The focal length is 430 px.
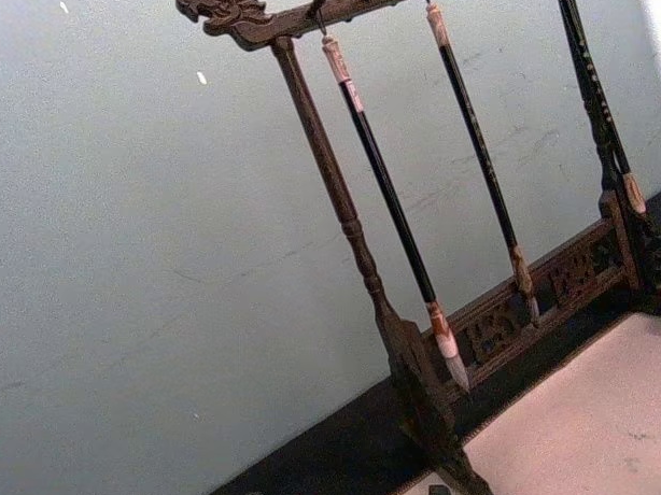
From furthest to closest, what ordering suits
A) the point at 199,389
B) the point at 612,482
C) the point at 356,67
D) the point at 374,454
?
the point at 356,67 > the point at 199,389 > the point at 374,454 > the point at 612,482

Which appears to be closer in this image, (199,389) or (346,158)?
(199,389)

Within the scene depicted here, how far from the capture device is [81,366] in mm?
350

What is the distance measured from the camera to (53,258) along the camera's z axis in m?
0.34

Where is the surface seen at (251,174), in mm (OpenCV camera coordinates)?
(-72, -66, 388)

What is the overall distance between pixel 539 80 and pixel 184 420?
525mm

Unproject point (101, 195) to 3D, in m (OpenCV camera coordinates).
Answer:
(-0.188, -0.043, 0.350)

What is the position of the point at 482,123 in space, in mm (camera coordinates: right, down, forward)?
(169, -138, 465)

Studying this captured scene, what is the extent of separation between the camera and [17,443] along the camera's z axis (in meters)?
0.34

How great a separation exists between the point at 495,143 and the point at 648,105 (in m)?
0.26

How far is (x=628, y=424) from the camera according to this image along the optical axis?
284 millimetres

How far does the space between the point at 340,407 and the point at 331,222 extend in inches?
7.23

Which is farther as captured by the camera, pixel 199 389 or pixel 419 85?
pixel 419 85

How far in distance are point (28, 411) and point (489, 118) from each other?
51.6 centimetres

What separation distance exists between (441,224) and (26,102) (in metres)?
0.39

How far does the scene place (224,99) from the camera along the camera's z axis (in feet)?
1.24

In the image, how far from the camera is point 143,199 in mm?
360

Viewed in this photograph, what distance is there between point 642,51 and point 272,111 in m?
0.50

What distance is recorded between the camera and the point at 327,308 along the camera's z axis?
0.42 metres

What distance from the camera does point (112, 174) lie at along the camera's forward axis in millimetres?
352

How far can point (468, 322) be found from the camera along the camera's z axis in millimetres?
294

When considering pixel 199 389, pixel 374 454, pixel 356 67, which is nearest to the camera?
pixel 374 454
